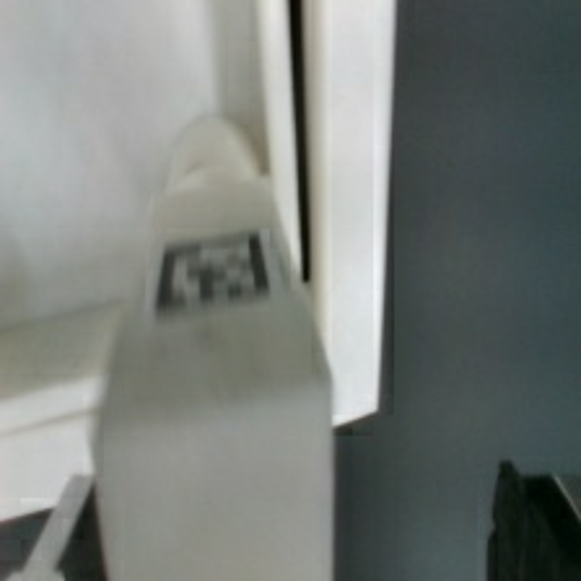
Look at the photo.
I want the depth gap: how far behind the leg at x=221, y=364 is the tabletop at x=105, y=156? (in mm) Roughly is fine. Around 72 millimeters, I think.
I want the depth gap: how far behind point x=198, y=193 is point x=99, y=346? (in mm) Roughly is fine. Around 44 millimeters, I think.
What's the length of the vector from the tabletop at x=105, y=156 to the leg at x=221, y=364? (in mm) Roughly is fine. The distance is about 94 millimeters.
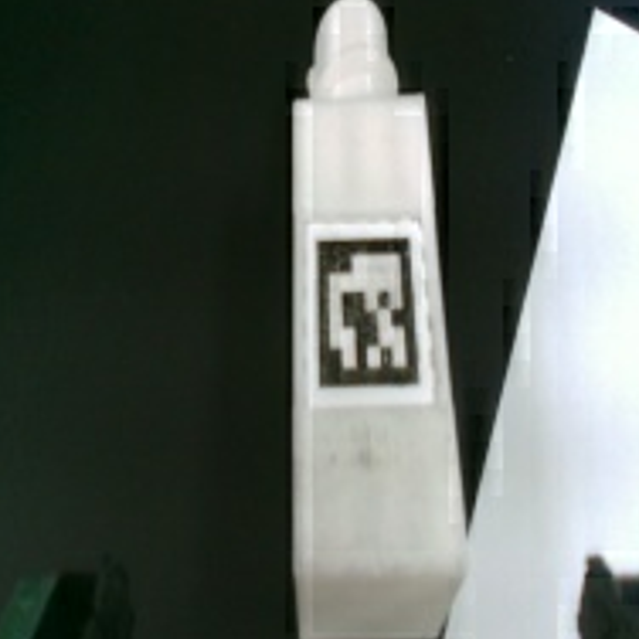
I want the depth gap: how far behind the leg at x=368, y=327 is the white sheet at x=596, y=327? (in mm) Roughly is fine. Around 34 millimeters, I think.
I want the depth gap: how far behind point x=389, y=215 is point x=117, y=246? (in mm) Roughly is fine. Around 33 millimeters, I think.
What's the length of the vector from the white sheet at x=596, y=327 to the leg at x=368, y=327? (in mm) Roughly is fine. The distance is about 71 millimeters.
